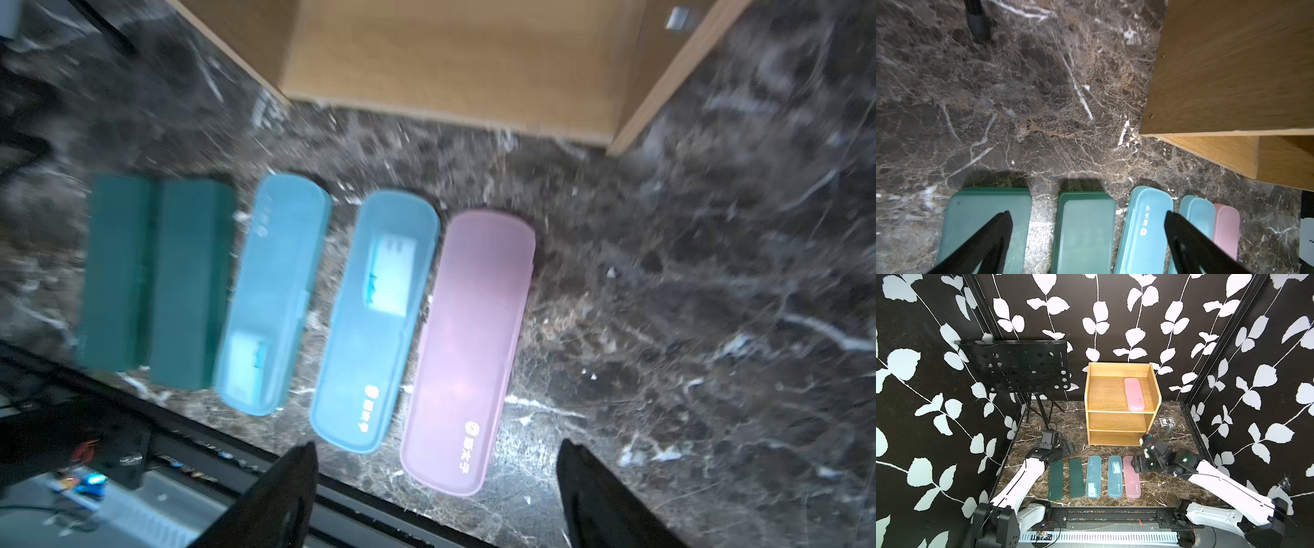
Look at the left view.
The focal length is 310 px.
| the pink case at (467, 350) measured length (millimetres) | 225 |
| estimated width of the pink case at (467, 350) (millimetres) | 82 |
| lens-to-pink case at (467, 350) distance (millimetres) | 269 |
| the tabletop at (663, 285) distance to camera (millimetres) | 238 |
